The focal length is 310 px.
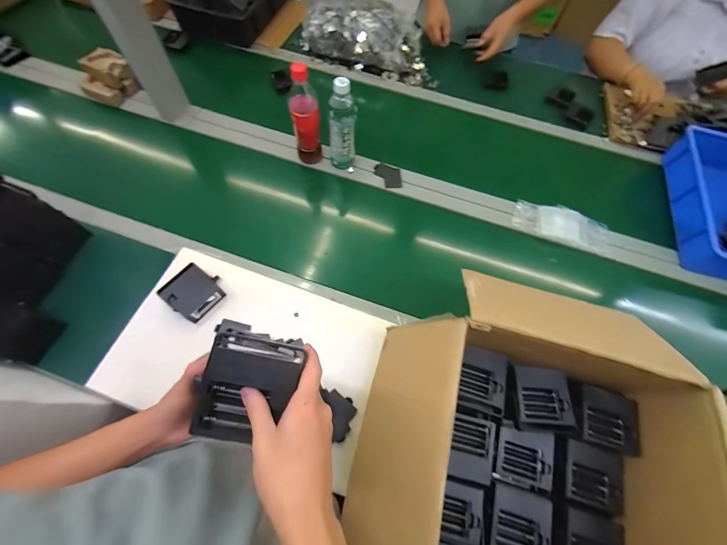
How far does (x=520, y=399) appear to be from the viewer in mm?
474

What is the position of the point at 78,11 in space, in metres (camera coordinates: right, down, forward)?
(-1.127, -1.031, 1.215)

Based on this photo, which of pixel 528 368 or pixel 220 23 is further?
pixel 220 23

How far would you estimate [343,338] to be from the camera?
2.183 ft

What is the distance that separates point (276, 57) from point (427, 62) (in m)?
0.503

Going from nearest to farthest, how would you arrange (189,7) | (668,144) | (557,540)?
(557,540)
(668,144)
(189,7)

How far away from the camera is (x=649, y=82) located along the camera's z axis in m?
0.932

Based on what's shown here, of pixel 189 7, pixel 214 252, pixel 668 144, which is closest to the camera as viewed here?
pixel 214 252

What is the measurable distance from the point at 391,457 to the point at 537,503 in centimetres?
24.3

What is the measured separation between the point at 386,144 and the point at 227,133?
0.658 meters

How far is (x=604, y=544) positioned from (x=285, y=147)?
1.011m

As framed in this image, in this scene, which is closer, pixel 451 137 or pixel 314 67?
pixel 314 67

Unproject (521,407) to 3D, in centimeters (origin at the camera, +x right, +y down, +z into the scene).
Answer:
(24.0, 20.5, 46.8)

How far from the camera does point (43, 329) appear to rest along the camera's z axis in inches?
22.47

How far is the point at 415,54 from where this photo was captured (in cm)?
104.4

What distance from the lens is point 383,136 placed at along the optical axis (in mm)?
1256

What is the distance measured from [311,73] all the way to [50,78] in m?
0.795

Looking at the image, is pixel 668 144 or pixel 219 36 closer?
pixel 668 144

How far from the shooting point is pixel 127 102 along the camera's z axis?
2.933 feet

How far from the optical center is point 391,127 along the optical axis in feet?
3.988

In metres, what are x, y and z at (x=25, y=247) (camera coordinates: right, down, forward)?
(-0.670, -0.050, 0.611)

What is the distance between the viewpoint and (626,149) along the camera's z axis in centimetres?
86.2

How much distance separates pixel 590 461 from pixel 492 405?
0.184 meters
